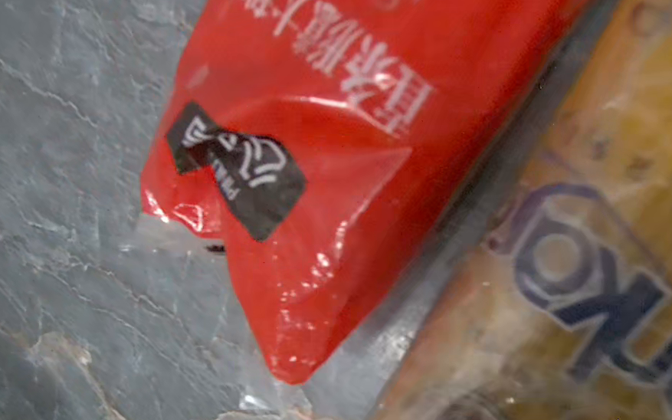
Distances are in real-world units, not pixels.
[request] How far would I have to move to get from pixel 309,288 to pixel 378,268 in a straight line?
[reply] 0.6 inches
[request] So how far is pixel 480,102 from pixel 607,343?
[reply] 2.0 inches
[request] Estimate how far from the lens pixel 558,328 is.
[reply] 3.5 inches
